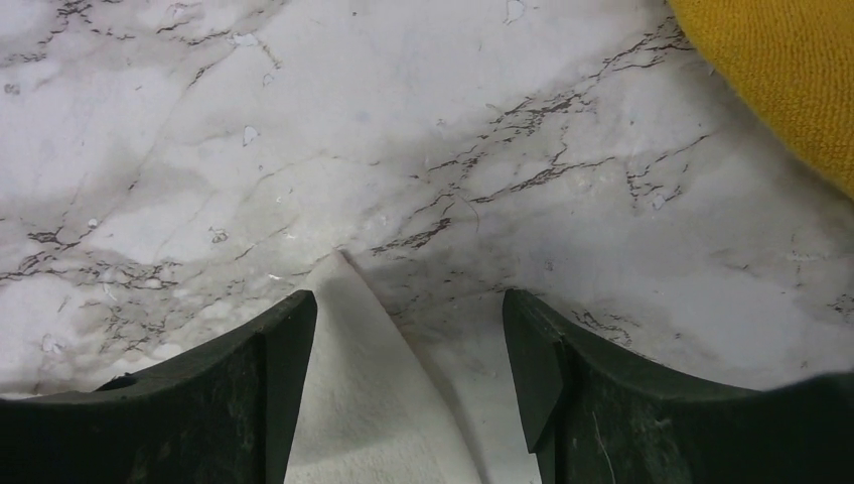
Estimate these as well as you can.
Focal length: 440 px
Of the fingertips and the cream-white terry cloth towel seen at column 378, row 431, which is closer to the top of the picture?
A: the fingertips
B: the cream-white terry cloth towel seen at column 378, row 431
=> A
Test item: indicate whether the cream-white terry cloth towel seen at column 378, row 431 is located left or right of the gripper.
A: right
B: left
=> B
